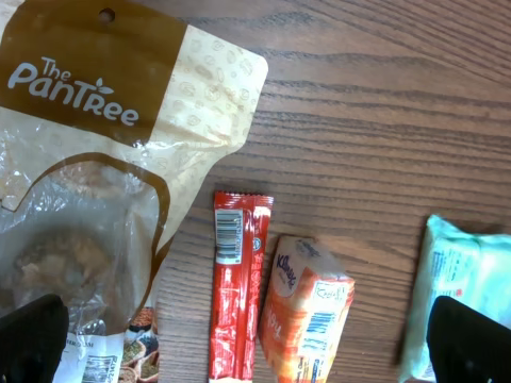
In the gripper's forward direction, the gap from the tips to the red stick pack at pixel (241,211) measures 4 inches.
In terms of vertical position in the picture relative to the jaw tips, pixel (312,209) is further up.
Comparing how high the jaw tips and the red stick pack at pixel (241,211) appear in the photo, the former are lower.
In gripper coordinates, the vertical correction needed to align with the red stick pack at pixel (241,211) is 1 inch down.
